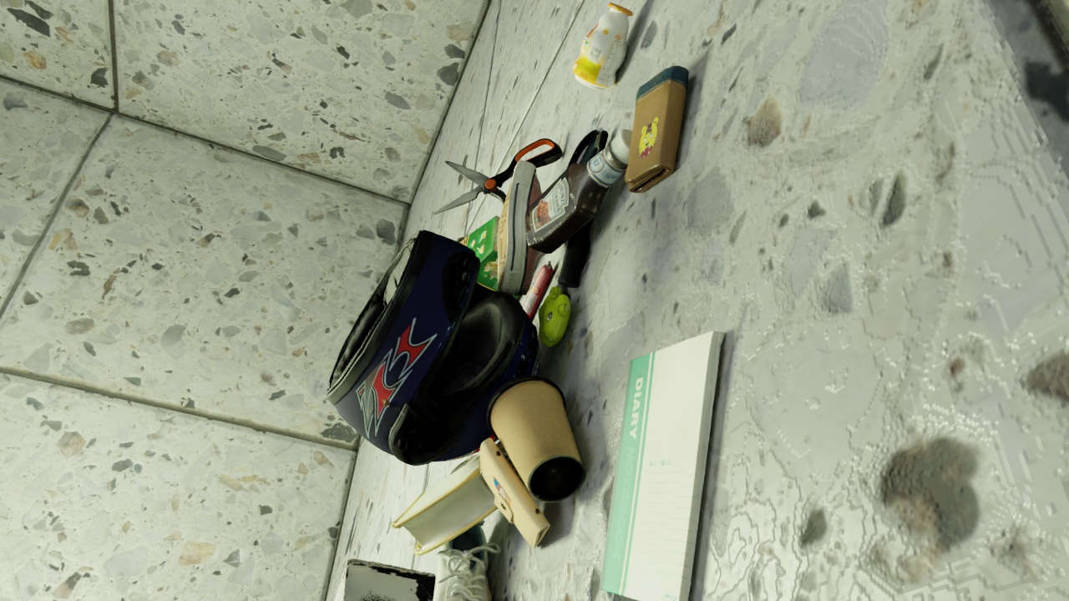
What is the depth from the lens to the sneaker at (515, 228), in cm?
108.4
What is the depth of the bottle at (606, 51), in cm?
103.8
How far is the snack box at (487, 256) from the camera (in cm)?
122.8
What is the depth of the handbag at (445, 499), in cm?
100.2
